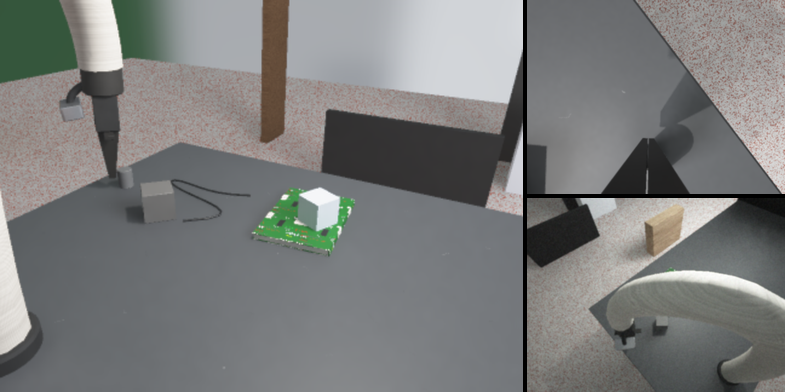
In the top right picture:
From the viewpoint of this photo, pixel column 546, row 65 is 14 centimeters away.
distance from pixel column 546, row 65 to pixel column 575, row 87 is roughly 3 centimeters
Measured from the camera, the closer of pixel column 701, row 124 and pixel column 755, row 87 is pixel column 701, row 124.
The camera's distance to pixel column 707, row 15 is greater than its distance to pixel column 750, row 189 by 71 centimeters.
